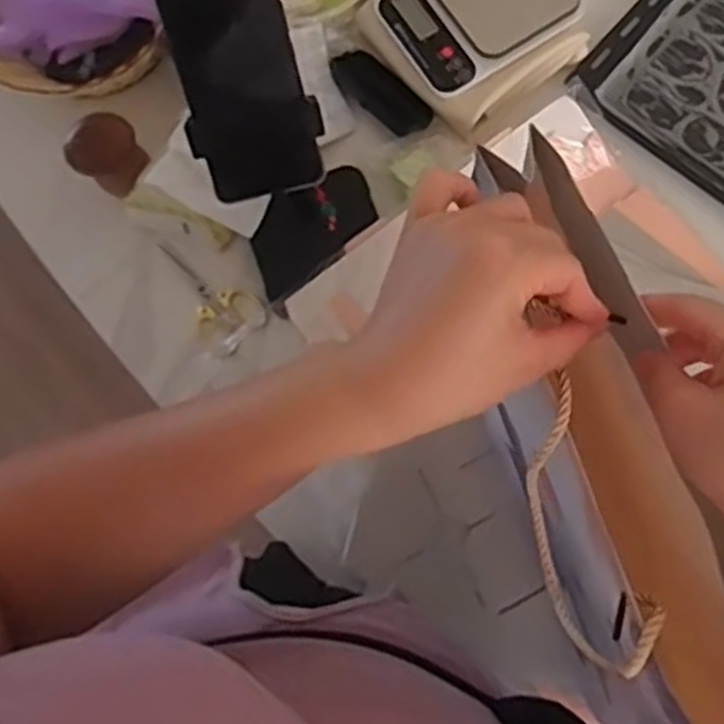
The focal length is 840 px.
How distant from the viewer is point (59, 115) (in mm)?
814

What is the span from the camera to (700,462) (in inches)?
13.00

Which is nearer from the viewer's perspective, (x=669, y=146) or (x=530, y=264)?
(x=530, y=264)

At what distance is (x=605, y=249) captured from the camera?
0.403 m

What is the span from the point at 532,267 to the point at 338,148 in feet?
1.679

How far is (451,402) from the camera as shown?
361 mm

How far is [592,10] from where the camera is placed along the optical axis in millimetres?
769

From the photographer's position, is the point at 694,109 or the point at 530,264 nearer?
the point at 530,264

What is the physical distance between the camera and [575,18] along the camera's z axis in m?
0.748

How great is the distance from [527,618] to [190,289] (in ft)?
1.356

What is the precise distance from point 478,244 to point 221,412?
13.4 centimetres

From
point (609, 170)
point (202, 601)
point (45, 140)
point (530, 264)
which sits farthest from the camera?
point (45, 140)

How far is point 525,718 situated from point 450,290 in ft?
0.875

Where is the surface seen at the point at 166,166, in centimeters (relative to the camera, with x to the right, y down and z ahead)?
(-17.1, -17.5, 76.0)

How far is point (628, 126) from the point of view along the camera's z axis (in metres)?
0.761

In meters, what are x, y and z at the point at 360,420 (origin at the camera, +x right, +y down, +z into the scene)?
(0.001, 0.023, 0.361)

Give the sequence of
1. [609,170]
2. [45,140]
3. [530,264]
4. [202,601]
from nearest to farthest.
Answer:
[530,264]
[202,601]
[609,170]
[45,140]

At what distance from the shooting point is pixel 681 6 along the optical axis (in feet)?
2.558

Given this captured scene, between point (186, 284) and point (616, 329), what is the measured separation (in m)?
0.496

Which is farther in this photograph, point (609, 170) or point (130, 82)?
point (130, 82)

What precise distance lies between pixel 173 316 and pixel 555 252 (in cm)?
51.7

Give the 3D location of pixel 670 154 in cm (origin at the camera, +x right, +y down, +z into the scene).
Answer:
(29.6, -19.8, 75.8)

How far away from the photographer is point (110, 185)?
78.7 centimetres
